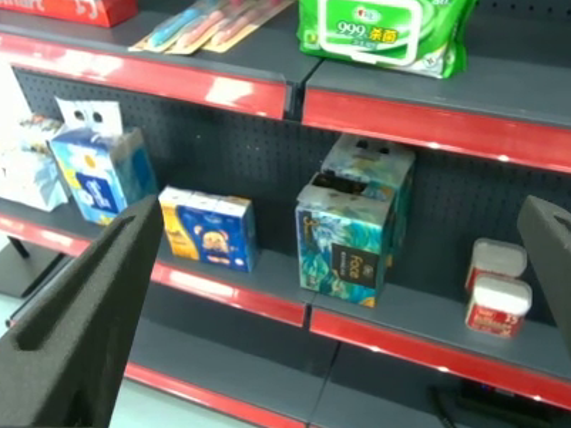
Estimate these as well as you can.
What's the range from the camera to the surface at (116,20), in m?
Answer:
0.66 m
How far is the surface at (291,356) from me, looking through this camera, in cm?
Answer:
109 cm
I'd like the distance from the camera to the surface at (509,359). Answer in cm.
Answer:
68 cm
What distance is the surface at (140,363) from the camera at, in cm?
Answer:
109 cm
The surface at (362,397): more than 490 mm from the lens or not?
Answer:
Yes
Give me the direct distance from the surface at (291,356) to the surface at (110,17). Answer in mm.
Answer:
782 mm
